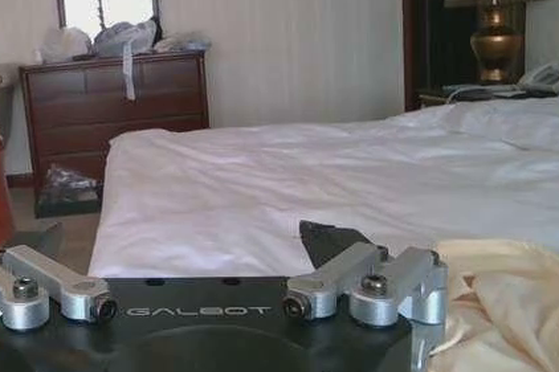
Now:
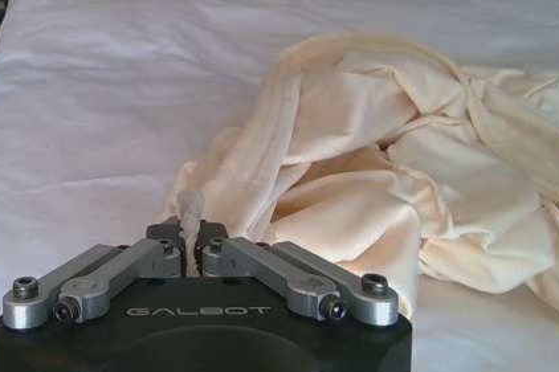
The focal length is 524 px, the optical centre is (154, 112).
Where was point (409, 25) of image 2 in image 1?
[474, 216]
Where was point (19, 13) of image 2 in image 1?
[112, 226]
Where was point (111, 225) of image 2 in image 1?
out of view
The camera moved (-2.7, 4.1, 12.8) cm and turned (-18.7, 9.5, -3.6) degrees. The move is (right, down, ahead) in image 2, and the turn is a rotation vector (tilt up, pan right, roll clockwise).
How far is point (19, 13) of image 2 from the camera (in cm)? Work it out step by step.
Same point in image 1: (112, 226)
Lens distortion: small
Without the rotation = (112, 226) rotated by (18.7, -9.5, 3.6) degrees = (21, 48)
Shift in y = 48 - 13 = 35 px
Pixels from centre = 48 - 112 = -64 px
Depth = (focal length · move down - pixels from centre · move ahead) / shift = (524 · 4.1 - (-64) · 12.8) / 35 = (2148.4 - (-819.2)) / 35 = 2967.6 / 35 = 84.8 cm
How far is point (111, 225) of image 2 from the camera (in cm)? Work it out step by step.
Same point in image 1: out of view, so can't triangulate
Depth ≈ 36.1 cm
